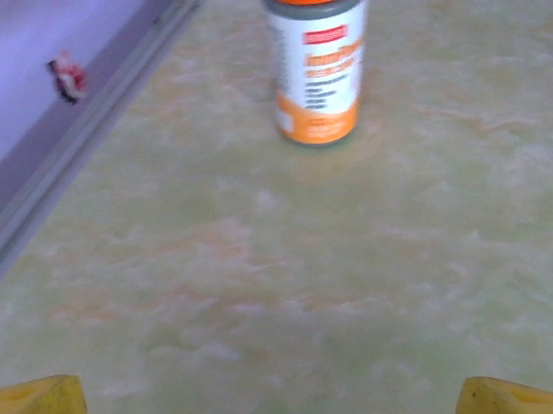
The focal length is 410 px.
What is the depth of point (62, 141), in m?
0.352
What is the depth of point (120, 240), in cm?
23.8
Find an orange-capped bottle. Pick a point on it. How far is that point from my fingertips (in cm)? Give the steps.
Where the fingertips would meet: pixel (269, 372), depth ≈ 9.5 cm
Orange-capped bottle: pixel (316, 72), depth ≈ 21.4 cm
Forward = object depth - fingertip depth = 21.4 - 9.5 = 11.9 cm
Right of the fingertips ≈ 2.6 cm
Down from the fingertips ≈ -12.2 cm
Distance = sqrt(forward^2 + right^2 + down^2) = sqrt(11.9^2 + 2.6^2 + (-12.2)^2) = 17.2 cm
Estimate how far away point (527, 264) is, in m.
0.198
